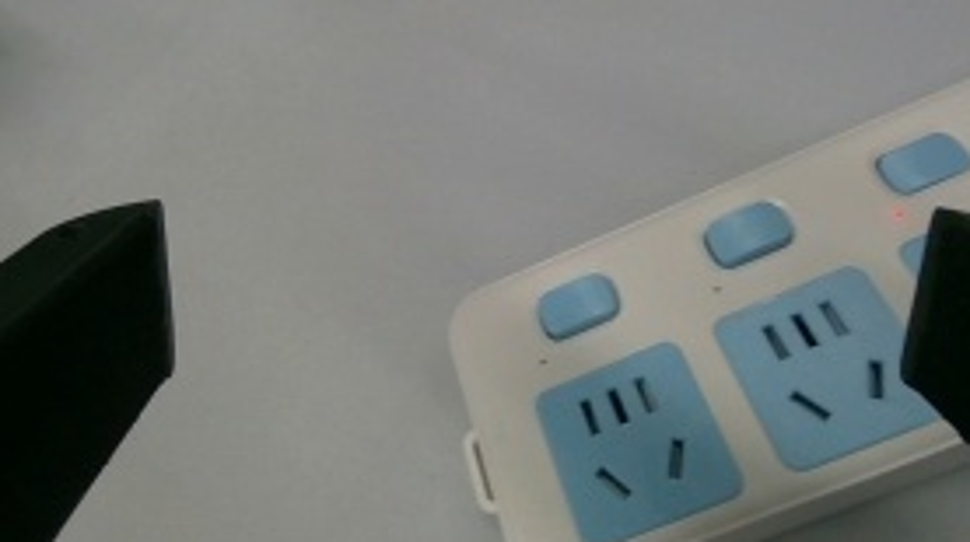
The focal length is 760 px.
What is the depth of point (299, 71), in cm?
30.0
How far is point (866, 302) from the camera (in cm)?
15.5
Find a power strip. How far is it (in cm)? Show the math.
Position in the image: (698, 410)
Opposite edges: (778, 165), (912, 480)
Size in pixels = sqrt((912 - 778)^2 + (480 - 165)^2) = 342 px
Actual size: about 7.0 cm
Depth = focal length * actual size / size in pixels = 760 * 7.0 / 342 = 15.6 cm
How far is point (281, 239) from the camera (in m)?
0.26
